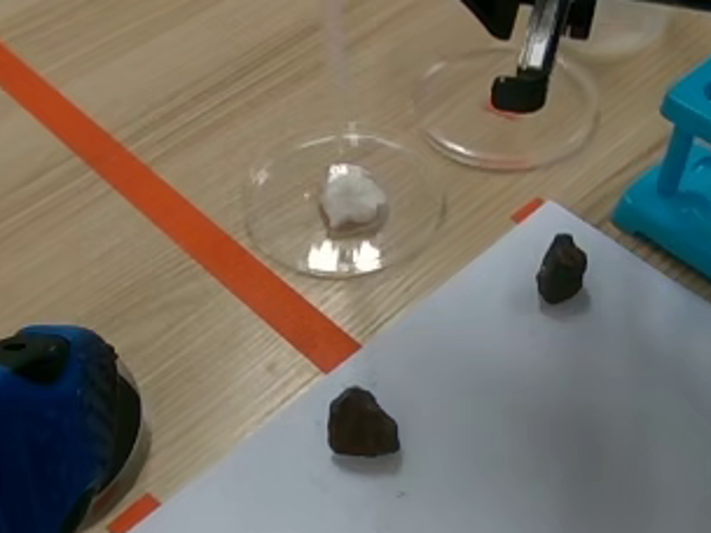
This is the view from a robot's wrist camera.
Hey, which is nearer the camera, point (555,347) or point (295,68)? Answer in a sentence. Point (555,347) is closest.
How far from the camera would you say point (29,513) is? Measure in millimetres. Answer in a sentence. I'd estimate 100 mm.
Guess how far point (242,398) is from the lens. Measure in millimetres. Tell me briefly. Roughly 364 mm.
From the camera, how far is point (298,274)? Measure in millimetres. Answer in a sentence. The depth is 406 mm.
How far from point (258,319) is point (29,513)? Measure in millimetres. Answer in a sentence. It's about 291 mm.
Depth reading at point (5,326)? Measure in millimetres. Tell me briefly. 397 mm, roughly.
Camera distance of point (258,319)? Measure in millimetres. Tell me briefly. 391 mm, roughly.
